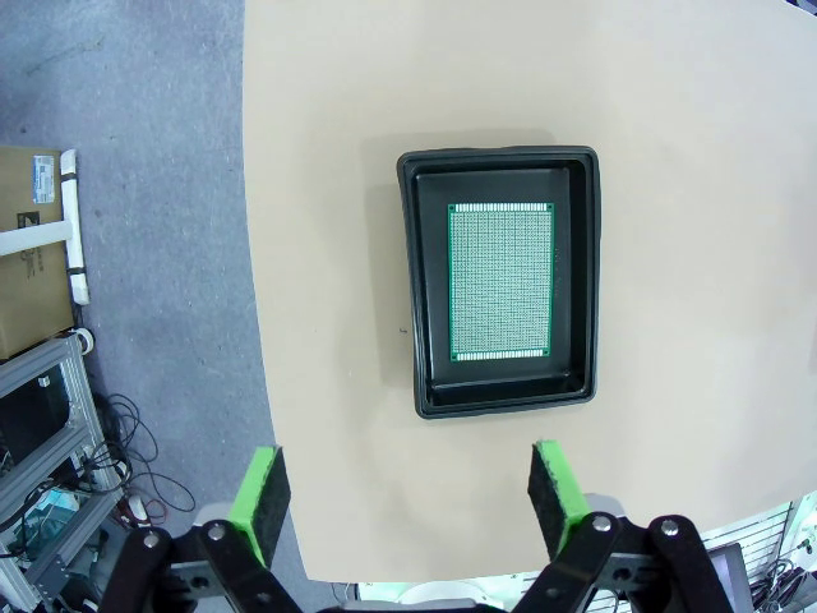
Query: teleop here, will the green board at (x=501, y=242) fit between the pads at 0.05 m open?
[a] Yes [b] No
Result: [b]
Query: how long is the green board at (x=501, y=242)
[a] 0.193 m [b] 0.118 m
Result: [b]
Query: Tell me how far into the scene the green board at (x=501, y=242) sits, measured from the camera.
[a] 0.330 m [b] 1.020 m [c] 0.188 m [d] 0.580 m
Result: [a]
